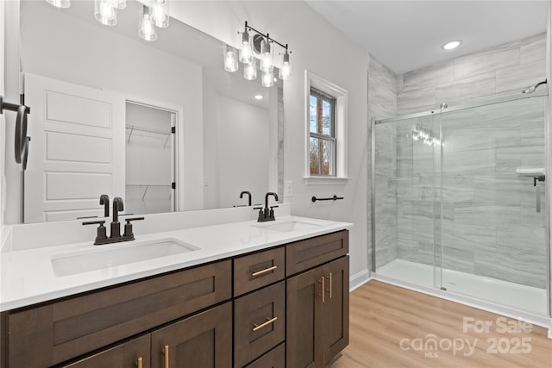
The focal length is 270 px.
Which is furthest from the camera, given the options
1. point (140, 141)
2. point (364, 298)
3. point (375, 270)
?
point (375, 270)

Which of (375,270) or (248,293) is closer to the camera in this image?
(248,293)

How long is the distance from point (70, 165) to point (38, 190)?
147 mm

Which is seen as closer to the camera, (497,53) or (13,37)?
(13,37)

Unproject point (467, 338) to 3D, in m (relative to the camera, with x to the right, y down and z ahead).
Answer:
(1.37, 1.11, 1.93)

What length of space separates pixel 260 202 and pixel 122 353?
127 cm

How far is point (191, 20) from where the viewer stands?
1538mm

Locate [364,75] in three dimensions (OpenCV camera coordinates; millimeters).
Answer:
(994, -1222, 3031)

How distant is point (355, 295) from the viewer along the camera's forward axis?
8.74ft

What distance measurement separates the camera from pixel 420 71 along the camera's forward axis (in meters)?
3.54

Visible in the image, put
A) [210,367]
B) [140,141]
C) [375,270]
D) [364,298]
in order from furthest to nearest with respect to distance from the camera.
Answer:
[375,270] > [364,298] > [140,141] > [210,367]

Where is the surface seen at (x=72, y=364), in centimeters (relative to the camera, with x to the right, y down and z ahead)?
(-50, 45, 67)

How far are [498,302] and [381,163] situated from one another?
66.6 inches

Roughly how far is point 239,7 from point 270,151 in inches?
38.5

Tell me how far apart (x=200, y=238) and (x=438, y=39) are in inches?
124

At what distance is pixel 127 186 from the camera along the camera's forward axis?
1.29 metres

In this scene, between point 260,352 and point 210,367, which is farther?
point 260,352

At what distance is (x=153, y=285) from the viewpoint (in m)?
0.81

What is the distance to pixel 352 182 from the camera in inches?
111

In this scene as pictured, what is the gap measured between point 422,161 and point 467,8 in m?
1.49

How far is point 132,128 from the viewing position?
1310 millimetres

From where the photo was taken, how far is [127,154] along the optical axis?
4.25 ft

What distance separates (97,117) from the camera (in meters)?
1.21
